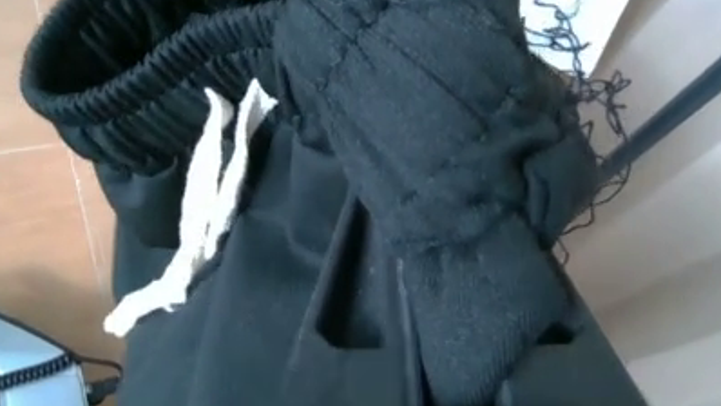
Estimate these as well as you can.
With pixel [73, 379] set to zero depth, pixel [64, 207] sits at 0.349 meters.
The range from the camera to pixel [20, 216] is 1.175 meters.
The straight-line distance between pixel [64, 207] and pixel [73, 379] is 0.465 meters.
The distance between the lens and pixel [0, 173] is 1.201 meters.
